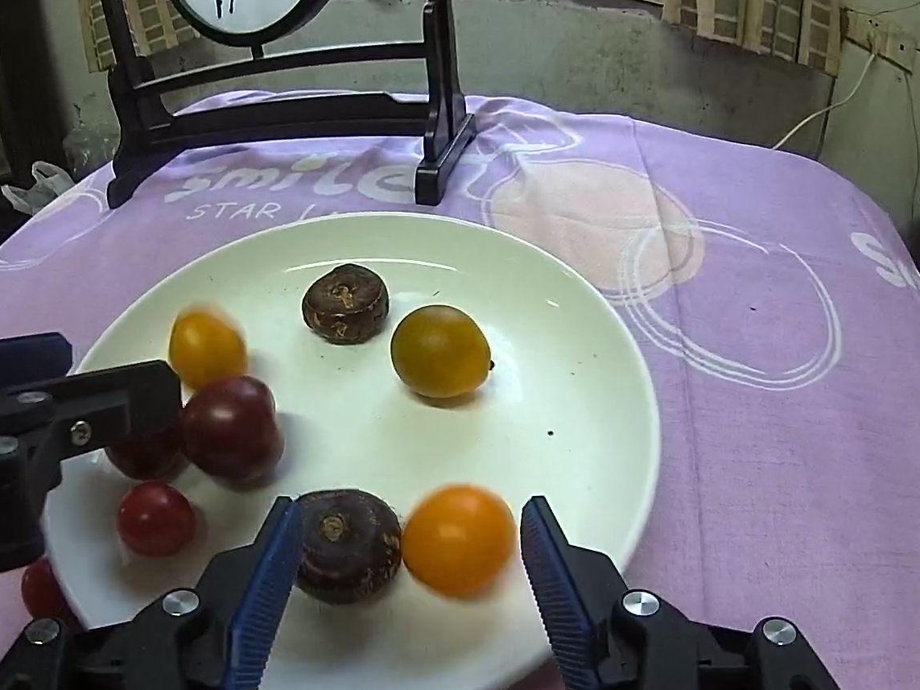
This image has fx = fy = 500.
Operator: If the image were flipped top-to-bottom, would the dark fruit at x=350, y=562 lie to the right or left of the red tomato at x=158, y=522?
Robot: Right
Operator: If I poke the right side of the dark fruit at x=350, y=562, as seen in the image, does it move closer to the red tomato at x=158, y=522?
Robot: Yes
